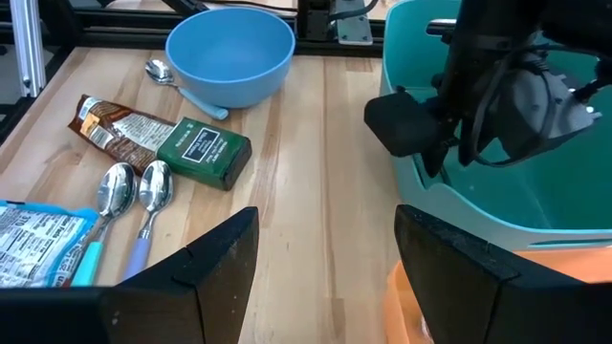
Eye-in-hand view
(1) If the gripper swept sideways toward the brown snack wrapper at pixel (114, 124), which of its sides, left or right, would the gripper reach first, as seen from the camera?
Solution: right
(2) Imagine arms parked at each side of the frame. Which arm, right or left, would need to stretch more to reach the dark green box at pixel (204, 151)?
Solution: right
